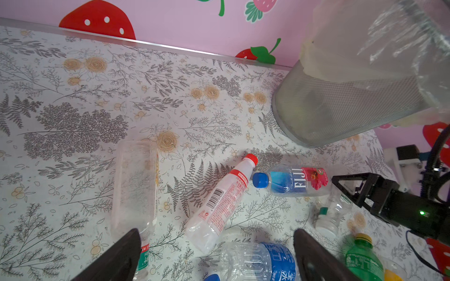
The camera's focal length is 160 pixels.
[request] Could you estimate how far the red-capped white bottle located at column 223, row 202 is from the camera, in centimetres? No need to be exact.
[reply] about 27 cm
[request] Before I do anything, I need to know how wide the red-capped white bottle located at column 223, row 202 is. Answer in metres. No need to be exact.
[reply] about 0.05 m
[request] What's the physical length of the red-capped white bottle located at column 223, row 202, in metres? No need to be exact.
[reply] about 0.19 m
